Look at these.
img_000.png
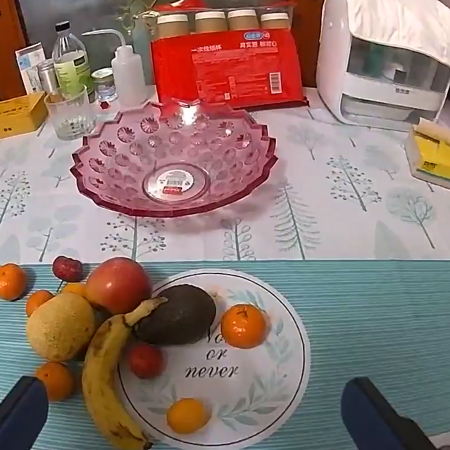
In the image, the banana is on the left.
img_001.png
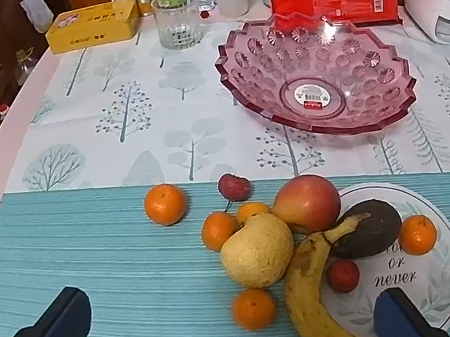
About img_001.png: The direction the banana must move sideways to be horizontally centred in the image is left.
